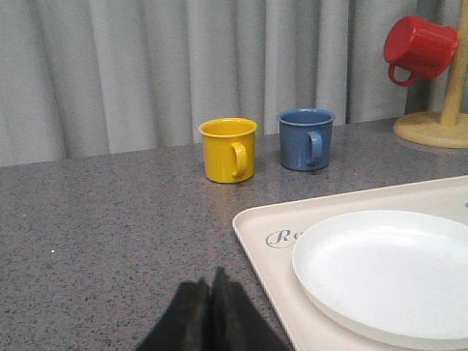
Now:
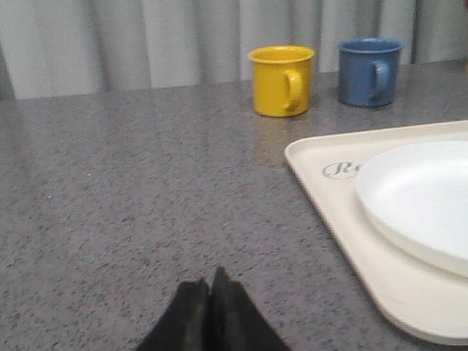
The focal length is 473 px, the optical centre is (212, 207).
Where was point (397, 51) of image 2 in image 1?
[329, 123]
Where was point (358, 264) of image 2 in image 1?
[292, 337]
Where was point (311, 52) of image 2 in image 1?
[254, 125]
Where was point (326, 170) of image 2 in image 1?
[268, 239]
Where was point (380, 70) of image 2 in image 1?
[315, 140]
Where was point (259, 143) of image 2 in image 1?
[210, 212]
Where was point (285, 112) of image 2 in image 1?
[233, 179]
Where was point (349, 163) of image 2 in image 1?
[289, 231]
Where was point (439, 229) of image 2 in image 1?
[363, 297]
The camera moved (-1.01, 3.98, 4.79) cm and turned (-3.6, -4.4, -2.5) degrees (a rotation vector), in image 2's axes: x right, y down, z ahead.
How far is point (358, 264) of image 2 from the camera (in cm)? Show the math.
Match in image 1: (292, 337)
Lens distortion: small
With the camera's turn undone = (292, 337) rotated by (3.6, 4.4, 2.5) degrees = (323, 311)
Shift in y = 311 - 264 = 47 px
Pixels from centre = 311 - 207 = 104 px
Depth = (focal length * move down - pixels from centre * move ahead) / shift = (473 * 3.98 - 104 * 4.79) / 47 = (1882.54 - 498.16) / 47 = 1384.38 / 47 = 29.5 cm
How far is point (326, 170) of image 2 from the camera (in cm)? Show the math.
Match in image 1: (268, 239)
Lens distortion: small
With the camera's turn undone = (268, 239) rotated by (3.6, 4.4, 2.5) degrees = (304, 213)
Shift in y = 213 - 170 = 43 px
Pixels from centre = 213 - 207 = 6 px
Depth = (focal length * move down - pixels from centre * move ahead) / shift = (473 * 3.98 - 6 * 4.79) / 43 = (1882.54 - 28.74) / 43 = 1853.8 / 43 = 43.1 cm
